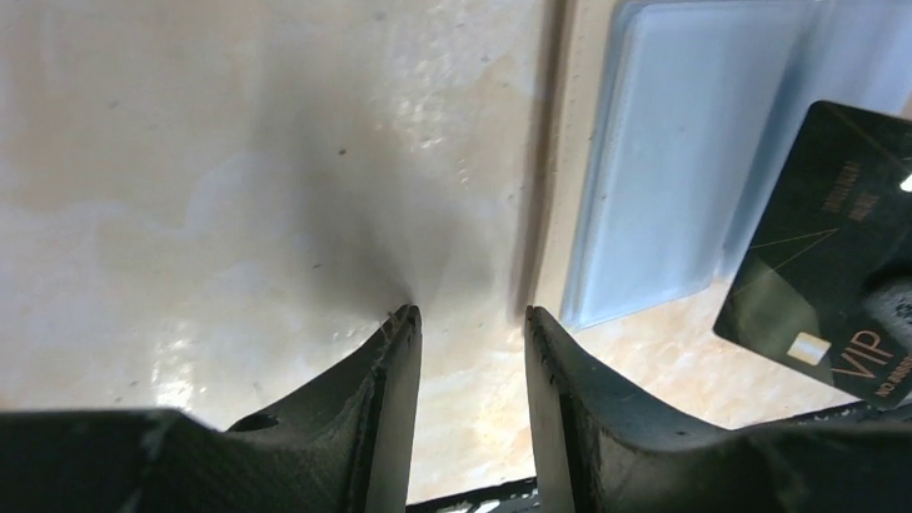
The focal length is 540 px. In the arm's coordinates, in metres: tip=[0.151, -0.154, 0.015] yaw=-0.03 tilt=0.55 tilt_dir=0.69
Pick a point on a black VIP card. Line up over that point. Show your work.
Black VIP card: at (877, 215)
Going straight down, the gripper lands at: (457, 301)
Offset right in the picture: about 0.096 m
Offset up in the picture: about 0.032 m
Picture right, in the arm's axes = (cos(yaw), sin(yaw)) = (cos(-0.03), sin(-0.03)) = (1.000, -0.030)
Picture up, in the arm's axes = (-sin(yaw), cos(yaw)) = (0.030, 1.000)
Move = offset right * picture right + offset up * picture up = 0.096 * (1.000, -0.030) + 0.032 * (0.030, 1.000) = (0.097, 0.029) m
Goal = tip + move = (0.151, -0.154) + (0.097, 0.029) = (0.248, -0.125) m
Distance to move = sqrt(0.097^2 + 0.029^2) = 0.101 m
Lined up before moving (within 0.02 m)? 0.101 >= 0.02, so no
